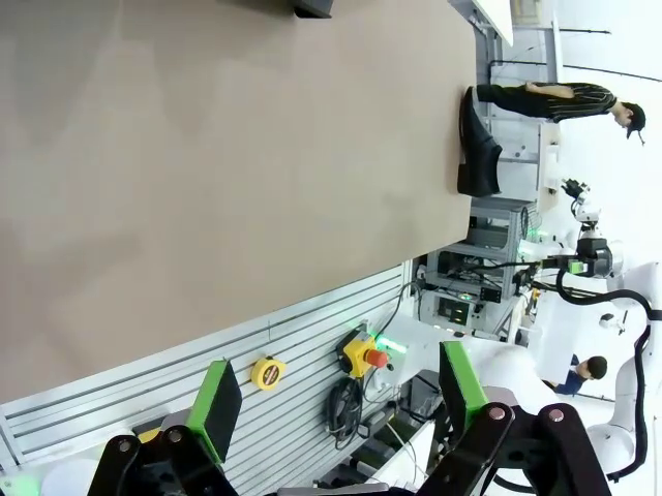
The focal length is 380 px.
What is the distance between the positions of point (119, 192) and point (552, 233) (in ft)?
10.707

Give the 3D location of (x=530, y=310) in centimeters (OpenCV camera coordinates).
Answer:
(149.8, 42.2, 255.8)

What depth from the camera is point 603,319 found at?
2405 millimetres

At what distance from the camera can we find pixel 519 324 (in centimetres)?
254.9

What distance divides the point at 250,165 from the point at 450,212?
598 mm

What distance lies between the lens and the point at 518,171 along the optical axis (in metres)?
3.276

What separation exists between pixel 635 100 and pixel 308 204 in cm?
373.8

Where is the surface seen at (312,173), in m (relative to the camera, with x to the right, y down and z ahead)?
(-0.025, -0.106, 0.479)

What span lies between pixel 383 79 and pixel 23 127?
513 mm

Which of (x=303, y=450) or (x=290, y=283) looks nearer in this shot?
(x=290, y=283)

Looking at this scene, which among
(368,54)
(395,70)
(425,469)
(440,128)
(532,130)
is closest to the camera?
(368,54)

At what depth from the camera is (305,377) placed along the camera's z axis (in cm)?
76.8

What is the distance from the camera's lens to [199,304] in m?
0.381

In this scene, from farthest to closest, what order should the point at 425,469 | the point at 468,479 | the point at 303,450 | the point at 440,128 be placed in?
the point at 425,469 > the point at 303,450 > the point at 440,128 > the point at 468,479

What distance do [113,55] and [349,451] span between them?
102.0 cm

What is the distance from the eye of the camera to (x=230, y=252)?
15.76 inches

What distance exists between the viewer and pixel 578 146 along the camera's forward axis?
286.0cm

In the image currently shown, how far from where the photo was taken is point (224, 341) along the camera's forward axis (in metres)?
0.590

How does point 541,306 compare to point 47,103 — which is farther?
point 541,306

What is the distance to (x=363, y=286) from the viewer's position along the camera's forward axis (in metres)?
0.876

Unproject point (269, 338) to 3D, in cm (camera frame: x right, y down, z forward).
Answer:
(-11.4, 15.3, 67.0)

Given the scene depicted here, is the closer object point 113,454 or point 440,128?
point 113,454

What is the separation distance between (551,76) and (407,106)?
3.033 meters
